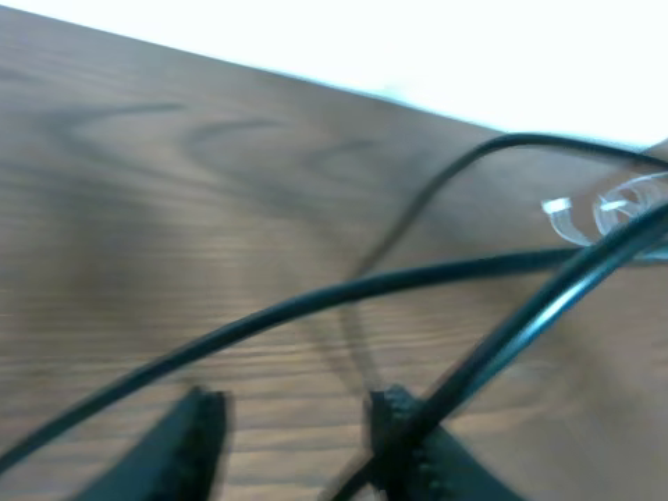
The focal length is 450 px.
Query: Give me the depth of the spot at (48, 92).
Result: around 11.4 in
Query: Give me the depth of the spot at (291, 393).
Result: around 11.4 in
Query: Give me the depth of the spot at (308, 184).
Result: around 15.2 in
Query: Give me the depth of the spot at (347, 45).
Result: around 16.8 in
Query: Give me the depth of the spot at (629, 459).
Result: around 17.9 in
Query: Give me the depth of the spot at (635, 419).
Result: around 19.4 in
